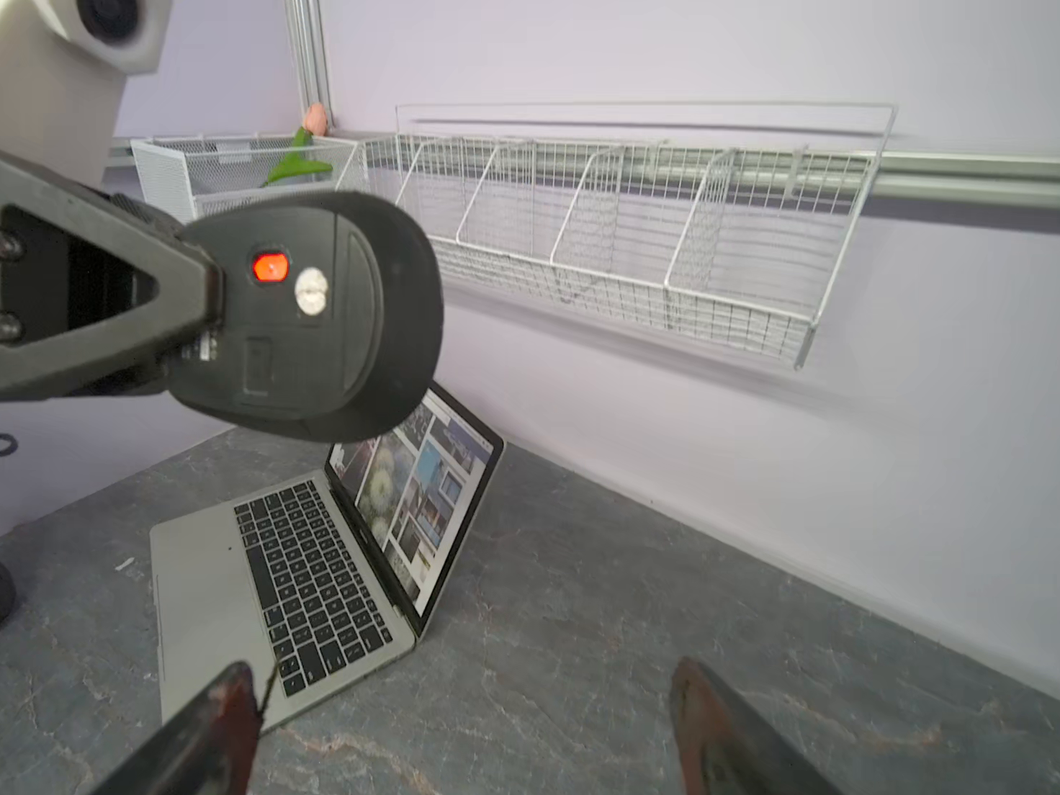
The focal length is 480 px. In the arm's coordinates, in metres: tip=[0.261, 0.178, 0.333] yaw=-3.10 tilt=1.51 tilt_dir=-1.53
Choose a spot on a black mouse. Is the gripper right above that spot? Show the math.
Black mouse: at (321, 311)
Spot straight below the gripper: below the picture
Offset right in the picture ≈ -0.033 m
Offset up in the picture ≈ 0.051 m
Picture right, in the arm's axes = (cos(yaw), sin(yaw)) = (cos(-3.10), sin(-3.10)) = (-0.999, -0.042)
Picture up, in the arm's axes = (-sin(yaw), cos(yaw)) = (0.042, -0.999)
Move = offset right × picture right + offset up × picture up = -0.033 × (-0.999, -0.042) + 0.051 × (0.042, -0.999) = (0.035, -0.050) m
Goal = tip + move = (0.261, 0.178) + (0.035, -0.050) = (0.296, 0.128) m
Distance to move = √(0.035² + (-0.050)²) = 0.061 m
Lined up (within 0.02 m)? 0.061 ≥ 0.02, so no
